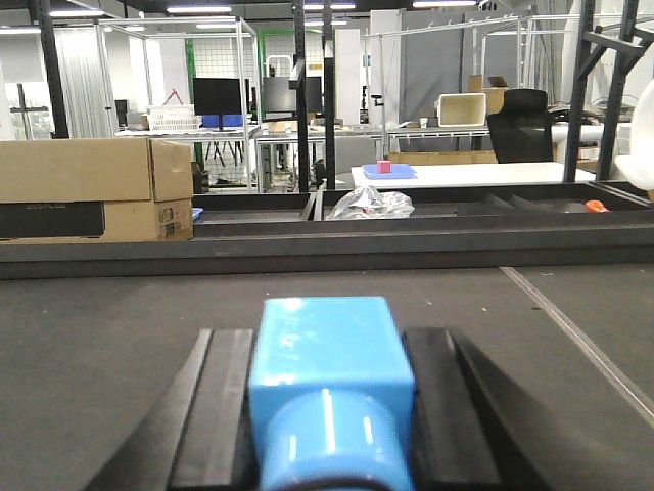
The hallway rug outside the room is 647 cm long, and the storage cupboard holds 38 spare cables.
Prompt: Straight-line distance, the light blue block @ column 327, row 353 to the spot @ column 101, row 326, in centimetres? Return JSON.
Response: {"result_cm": 85.4}

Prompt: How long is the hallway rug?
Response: 647 cm

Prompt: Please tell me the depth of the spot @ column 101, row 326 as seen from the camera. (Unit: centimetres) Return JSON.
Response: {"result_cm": 84.5}

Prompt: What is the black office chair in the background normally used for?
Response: Sitting at a desk

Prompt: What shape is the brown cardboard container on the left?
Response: It is a rectangular box.

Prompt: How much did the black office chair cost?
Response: Can't tell from the photo

